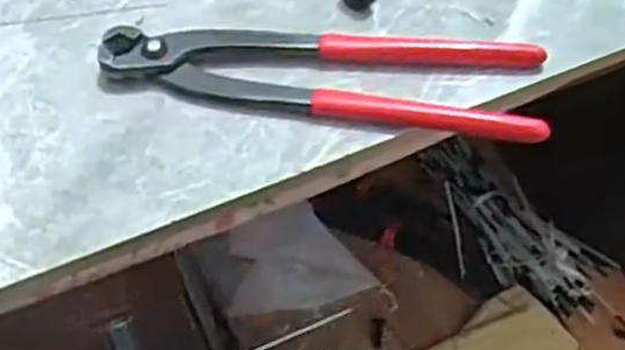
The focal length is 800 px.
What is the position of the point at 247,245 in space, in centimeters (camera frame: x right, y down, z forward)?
(-8.9, 9.7, 109.2)

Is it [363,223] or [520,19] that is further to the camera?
[363,223]

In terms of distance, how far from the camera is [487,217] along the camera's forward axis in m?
1.170

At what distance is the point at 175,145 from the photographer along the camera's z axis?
352 millimetres

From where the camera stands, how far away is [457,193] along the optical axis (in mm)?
1202

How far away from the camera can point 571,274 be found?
3.503 ft

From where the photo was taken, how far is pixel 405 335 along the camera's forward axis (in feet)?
3.664

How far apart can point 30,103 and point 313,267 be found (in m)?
0.780

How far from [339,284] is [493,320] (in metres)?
0.218

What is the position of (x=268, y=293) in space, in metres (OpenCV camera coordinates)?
(-0.062, 0.166, 1.117)

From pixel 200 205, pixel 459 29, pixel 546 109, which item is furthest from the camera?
pixel 546 109

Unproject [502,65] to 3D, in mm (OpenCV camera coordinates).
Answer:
(87, -50, 367)

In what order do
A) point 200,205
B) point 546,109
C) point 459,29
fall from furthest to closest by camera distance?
point 546,109 > point 459,29 > point 200,205

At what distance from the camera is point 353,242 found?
1206 mm

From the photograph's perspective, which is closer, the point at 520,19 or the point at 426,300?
the point at 520,19

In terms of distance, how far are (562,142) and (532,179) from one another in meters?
0.068

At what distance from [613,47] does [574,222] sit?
781mm

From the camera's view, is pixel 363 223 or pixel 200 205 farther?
pixel 363 223

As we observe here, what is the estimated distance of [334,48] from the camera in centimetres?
36.7

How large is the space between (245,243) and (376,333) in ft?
0.728

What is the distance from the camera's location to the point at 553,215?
1.143 m

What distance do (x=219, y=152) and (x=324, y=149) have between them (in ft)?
0.151

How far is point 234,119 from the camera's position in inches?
14.15
